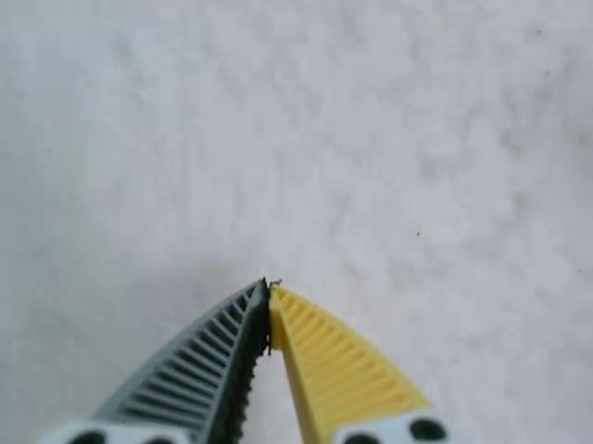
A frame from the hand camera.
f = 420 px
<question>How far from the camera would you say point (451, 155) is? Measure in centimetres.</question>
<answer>15.0cm</answer>
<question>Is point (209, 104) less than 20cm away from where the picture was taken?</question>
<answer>Yep</answer>
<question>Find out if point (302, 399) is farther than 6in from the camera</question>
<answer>Nope</answer>
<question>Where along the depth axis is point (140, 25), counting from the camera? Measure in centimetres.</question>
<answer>15.9cm</answer>
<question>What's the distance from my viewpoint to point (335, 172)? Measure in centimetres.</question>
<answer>14.8cm</answer>
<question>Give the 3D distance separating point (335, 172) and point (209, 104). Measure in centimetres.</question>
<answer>5.2cm</answer>
